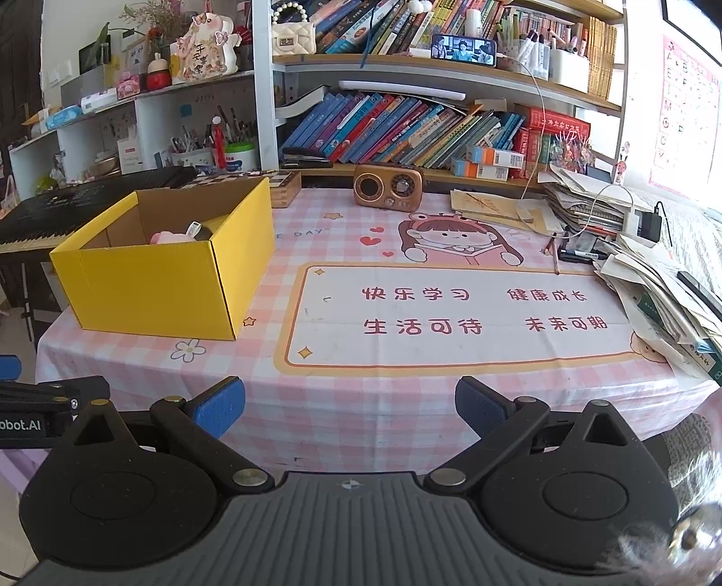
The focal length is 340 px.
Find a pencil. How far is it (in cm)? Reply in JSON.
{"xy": [555, 257], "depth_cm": 50.9}
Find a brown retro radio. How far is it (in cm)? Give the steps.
Position in the image: (388, 187)
Opposite edges: (353, 182), (423, 192)
Span in pixels = √((423 − 353)² + (192 − 182)²) = 71 px
Actual span ≈ 14.1 cm
Depth = focal length × actual span / span in pixels = 340 × 14.1 / 71 = 67.5 cm
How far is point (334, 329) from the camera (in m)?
0.367
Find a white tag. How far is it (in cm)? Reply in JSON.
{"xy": [196, 230], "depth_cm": 36.5}
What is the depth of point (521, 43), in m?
0.529
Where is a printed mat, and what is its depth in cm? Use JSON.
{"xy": [451, 311], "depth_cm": 39.3}
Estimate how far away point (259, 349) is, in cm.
34.0
